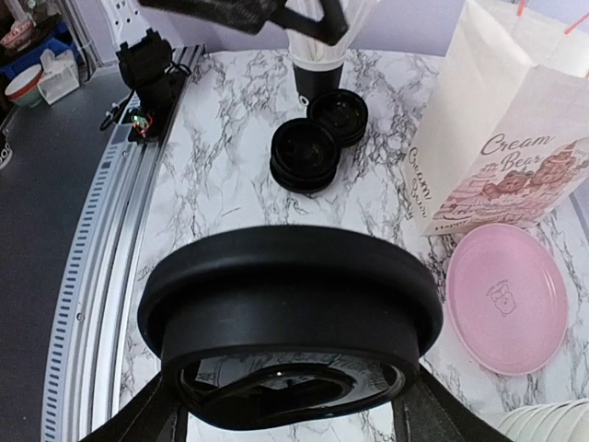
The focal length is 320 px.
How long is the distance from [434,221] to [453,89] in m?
0.16

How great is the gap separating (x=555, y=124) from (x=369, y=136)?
0.981ft

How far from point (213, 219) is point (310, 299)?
36.7 centimetres

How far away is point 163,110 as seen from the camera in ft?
1.69

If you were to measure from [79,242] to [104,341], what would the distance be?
159mm

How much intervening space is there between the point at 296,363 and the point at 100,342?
0.36 meters

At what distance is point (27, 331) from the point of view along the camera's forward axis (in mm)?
331

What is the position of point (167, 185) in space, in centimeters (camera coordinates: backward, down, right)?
(-44.2, -4.9, -17.4)

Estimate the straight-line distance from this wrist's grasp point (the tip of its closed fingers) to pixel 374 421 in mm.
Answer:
263

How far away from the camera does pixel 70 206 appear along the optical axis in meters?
0.43

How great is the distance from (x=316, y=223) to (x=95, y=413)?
1.219 ft

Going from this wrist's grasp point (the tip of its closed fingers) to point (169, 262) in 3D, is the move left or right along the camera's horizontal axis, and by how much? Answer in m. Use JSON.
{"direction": "left", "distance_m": 0.027}

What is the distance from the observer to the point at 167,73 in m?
0.57

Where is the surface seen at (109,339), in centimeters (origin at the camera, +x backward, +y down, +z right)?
(-33.1, 14.9, -21.9)

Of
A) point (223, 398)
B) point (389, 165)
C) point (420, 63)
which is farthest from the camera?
point (420, 63)

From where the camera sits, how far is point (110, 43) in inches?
24.11

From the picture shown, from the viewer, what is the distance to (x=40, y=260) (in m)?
0.39

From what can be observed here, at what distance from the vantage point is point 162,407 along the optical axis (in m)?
0.07

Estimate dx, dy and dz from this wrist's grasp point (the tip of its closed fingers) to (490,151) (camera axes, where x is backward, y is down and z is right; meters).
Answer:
(-0.140, -0.110, 0.177)

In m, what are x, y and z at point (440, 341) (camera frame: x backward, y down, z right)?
(-0.318, 0.141, 0.177)

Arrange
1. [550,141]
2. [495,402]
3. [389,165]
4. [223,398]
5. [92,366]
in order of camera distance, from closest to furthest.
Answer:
[223,398]
[550,141]
[495,402]
[92,366]
[389,165]

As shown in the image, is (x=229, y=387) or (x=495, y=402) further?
(x=495, y=402)

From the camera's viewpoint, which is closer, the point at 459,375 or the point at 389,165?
the point at 459,375

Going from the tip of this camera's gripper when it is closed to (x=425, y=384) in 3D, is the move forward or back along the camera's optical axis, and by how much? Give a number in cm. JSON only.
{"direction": "back", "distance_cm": 2.2}

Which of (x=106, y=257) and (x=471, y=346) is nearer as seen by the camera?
(x=471, y=346)

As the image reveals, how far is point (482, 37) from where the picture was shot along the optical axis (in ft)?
0.64

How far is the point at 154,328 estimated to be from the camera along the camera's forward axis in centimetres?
7.5
